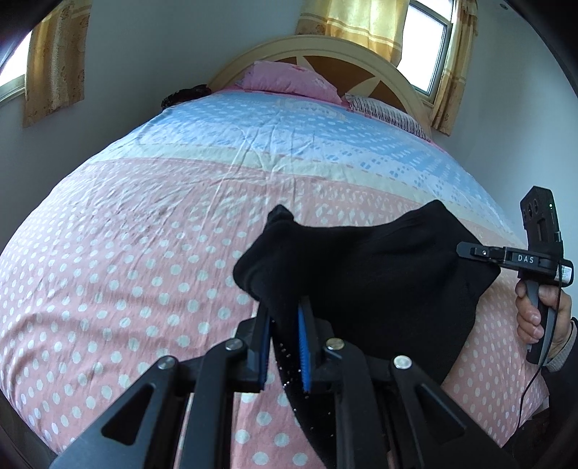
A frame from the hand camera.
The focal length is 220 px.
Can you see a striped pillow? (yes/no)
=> yes
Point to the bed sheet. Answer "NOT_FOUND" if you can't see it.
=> [144, 253]
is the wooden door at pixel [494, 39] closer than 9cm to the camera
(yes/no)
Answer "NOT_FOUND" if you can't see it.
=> NOT_FOUND
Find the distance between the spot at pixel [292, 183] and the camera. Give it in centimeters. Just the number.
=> 31.1
